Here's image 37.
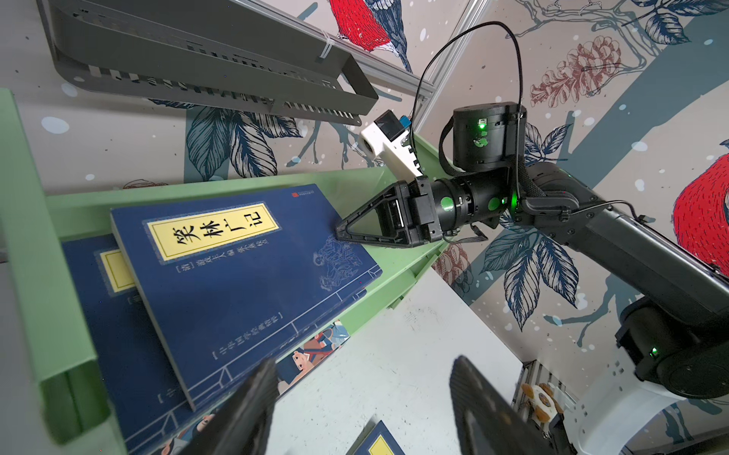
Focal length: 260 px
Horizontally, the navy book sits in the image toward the left.
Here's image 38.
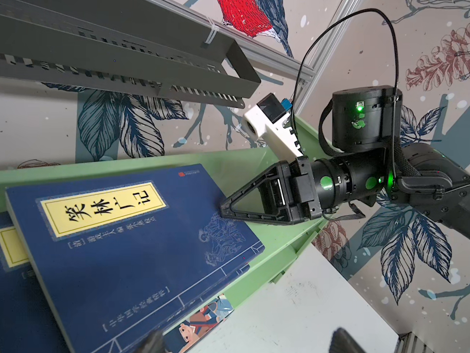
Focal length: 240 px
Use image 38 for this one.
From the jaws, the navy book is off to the left as seen in the photo.
